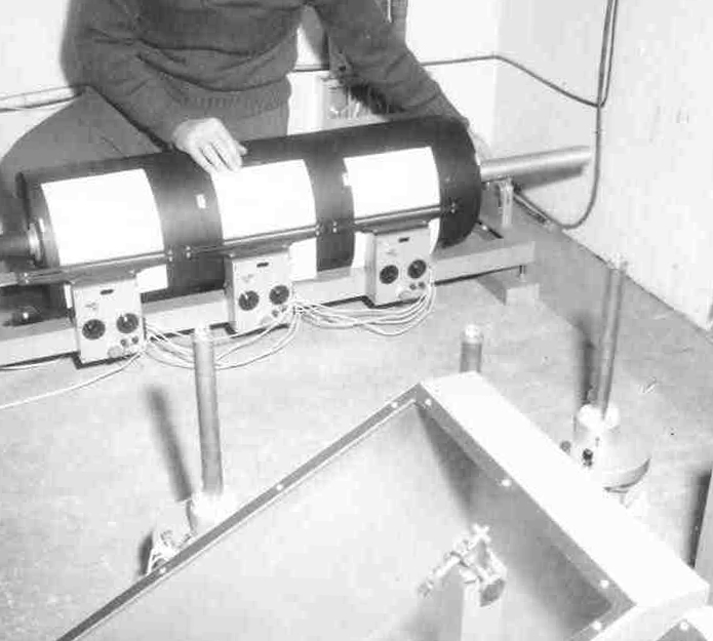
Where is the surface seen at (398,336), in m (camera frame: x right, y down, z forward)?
(0.10, 0.04, 2.49)

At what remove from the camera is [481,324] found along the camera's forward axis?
8.37 ft

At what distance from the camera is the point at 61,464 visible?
2046 mm

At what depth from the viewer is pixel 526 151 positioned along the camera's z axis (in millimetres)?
3223

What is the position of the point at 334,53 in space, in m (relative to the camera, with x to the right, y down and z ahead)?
(-0.06, -0.77, 2.96)

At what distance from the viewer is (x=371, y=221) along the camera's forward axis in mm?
2302

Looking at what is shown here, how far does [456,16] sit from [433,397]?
228 cm

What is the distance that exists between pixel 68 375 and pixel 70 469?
35 centimetres

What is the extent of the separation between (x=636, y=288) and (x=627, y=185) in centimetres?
28

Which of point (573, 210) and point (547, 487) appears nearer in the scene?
point (547, 487)

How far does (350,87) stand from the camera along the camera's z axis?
9.62 feet

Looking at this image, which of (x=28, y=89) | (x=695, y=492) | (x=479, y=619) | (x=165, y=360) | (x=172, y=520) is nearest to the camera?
(x=479, y=619)

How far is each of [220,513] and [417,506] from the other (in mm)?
336

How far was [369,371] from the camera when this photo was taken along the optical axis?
235 centimetres

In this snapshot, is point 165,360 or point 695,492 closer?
point 695,492

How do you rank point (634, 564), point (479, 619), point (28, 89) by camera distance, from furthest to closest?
point (28, 89), point (479, 619), point (634, 564)

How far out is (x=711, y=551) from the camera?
4.34 ft

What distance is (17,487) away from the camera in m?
1.98

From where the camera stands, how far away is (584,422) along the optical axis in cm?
184

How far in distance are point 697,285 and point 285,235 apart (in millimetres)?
1063

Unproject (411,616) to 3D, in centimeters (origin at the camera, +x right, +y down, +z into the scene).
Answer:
(7, 38, 132)

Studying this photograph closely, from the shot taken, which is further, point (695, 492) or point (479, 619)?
point (695, 492)

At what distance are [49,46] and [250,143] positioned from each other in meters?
0.90
